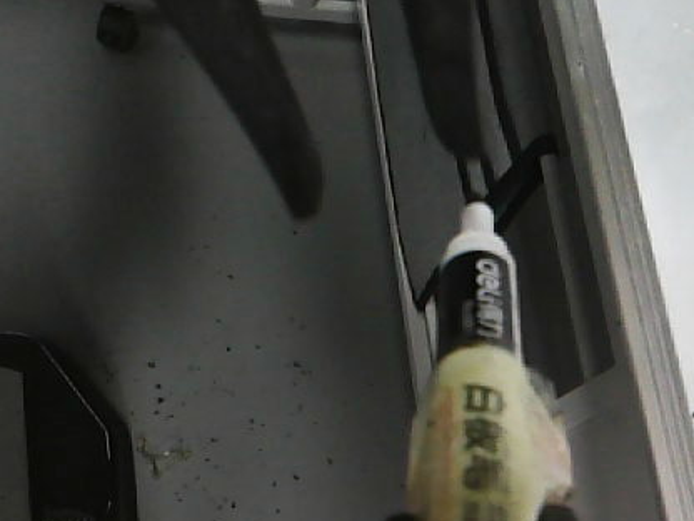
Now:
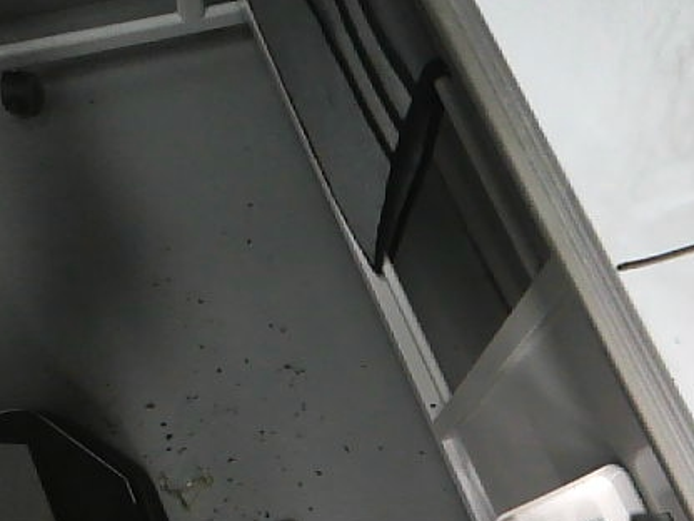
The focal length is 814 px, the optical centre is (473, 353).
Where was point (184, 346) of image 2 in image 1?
[201, 316]
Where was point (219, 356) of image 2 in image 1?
[232, 335]
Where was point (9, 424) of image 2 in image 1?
[10, 348]
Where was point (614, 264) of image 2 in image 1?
[691, 410]
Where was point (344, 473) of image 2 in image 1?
[321, 485]
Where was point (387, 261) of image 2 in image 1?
[432, 302]
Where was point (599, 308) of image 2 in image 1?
[663, 449]
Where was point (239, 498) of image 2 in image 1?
[211, 481]
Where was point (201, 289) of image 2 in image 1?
[234, 265]
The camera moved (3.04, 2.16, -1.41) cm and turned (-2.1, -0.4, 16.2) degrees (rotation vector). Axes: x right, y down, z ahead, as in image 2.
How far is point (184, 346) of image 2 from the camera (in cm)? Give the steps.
Same point in image 1: (201, 316)
Lens distortion: small
Without the rotation = (201, 316) rotated by (2.1, 0.4, -16.2) degrees = (203, 363)
Shift in x = 203 - 184 = 19 px
Pixels from centre = 203 - 473 = -270 px
Depth = (focal length * move right - pixels from centre * move ahead) / shift = (814 * 3.04 - (-270) * (-1.41)) / 19 = (2474.56 - 380.7) / 19 = 2093.86 / 19 = 110.2 cm
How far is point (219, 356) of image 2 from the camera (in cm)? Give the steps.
Same point in image 1: (232, 335)
Lens distortion: small
Without the rotation = (232, 335) rotated by (2.1, 0.4, -16.2) degrees = (238, 373)
Shift in x = 238 - 219 = 19 px
Pixels from centre = 238 - 473 = -235 px
Depth = (focal length * move right - pixels from centre * move ahead) / shift = (814 * 3.04 - (-235) * (-1.41)) / 19 = (2474.56 - 331.35) / 19 = 2143.21 / 19 = 112.8 cm
